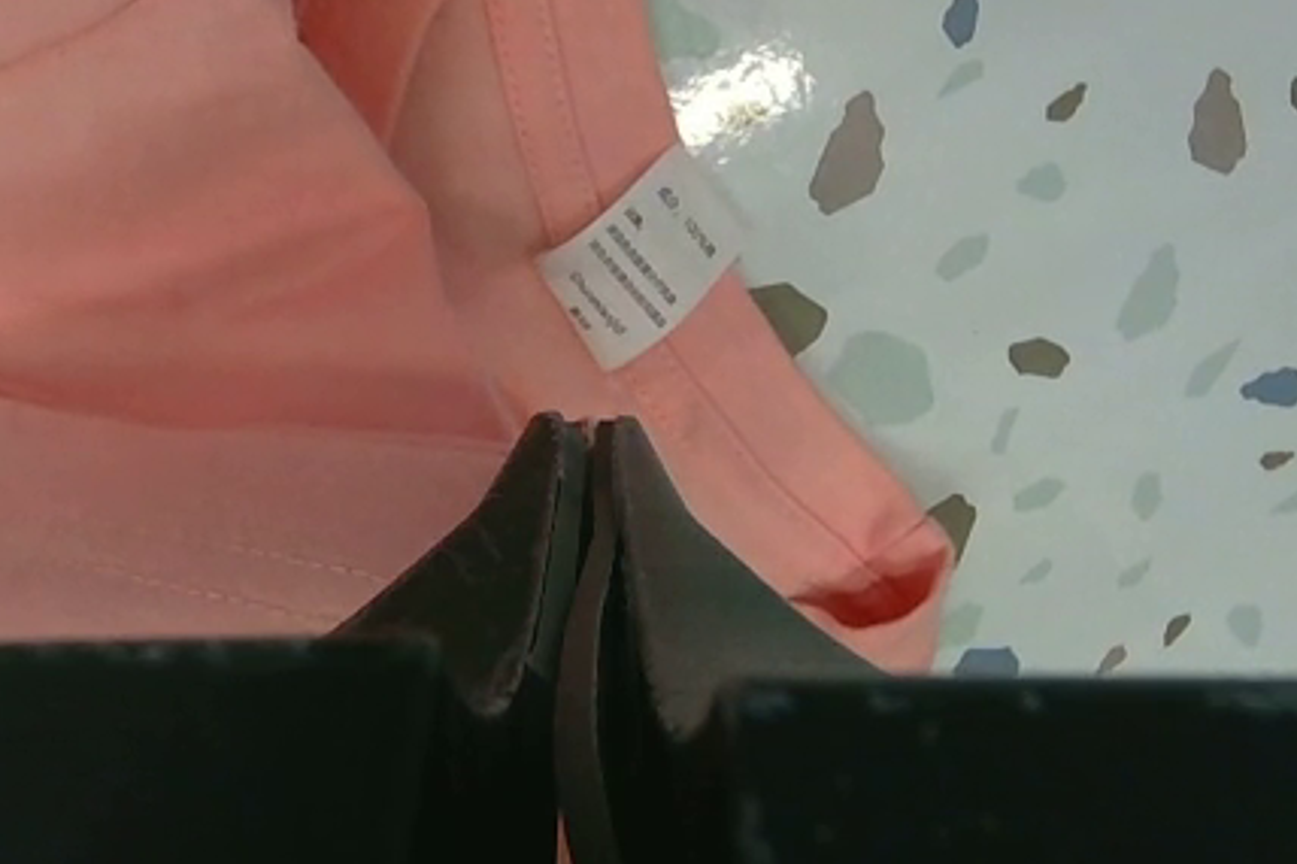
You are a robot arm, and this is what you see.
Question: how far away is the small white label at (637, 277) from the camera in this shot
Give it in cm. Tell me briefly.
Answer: The estimated depth of the small white label at (637, 277) from the camera is 21.1 centimetres.

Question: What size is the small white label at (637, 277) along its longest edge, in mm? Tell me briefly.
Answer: The overall length of the small white label at (637, 277) works out to 34 millimetres.

